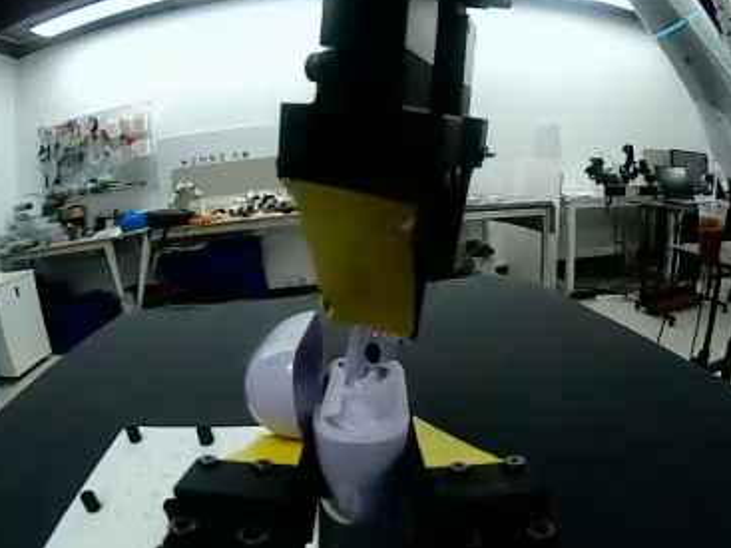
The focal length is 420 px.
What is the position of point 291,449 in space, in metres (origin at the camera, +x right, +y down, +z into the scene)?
(-0.019, 0.045, 0.099)

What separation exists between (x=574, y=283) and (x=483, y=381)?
3274 mm

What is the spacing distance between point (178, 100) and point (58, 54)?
140.3 cm

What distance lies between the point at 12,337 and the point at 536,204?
328.4cm

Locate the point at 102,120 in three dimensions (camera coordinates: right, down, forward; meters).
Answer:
(-2.096, -1.207, 2.710)

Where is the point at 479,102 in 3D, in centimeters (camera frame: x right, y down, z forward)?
(87.6, -132.0, 297.4)

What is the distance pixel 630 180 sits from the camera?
2.715 metres

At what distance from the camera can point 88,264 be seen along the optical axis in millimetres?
2764

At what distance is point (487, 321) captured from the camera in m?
0.497

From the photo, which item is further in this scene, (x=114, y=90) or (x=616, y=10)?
(x=616, y=10)

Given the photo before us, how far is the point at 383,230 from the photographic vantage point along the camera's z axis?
68 millimetres

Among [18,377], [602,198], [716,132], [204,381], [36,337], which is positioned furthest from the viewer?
[602,198]

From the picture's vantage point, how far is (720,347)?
1.782 meters

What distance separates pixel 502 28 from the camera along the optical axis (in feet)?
9.458

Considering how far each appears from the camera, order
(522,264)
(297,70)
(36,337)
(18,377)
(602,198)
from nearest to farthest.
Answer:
1. (18,377)
2. (36,337)
3. (602,198)
4. (297,70)
5. (522,264)

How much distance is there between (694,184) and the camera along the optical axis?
9.007ft

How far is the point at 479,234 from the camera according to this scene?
10.266ft

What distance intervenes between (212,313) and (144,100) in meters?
2.973

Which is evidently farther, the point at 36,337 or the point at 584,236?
the point at 584,236

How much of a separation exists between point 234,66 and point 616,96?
128.46 inches

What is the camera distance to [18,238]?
7.974ft

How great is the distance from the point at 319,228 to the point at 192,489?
0.060m

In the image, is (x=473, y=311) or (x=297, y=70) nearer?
(x=473, y=311)
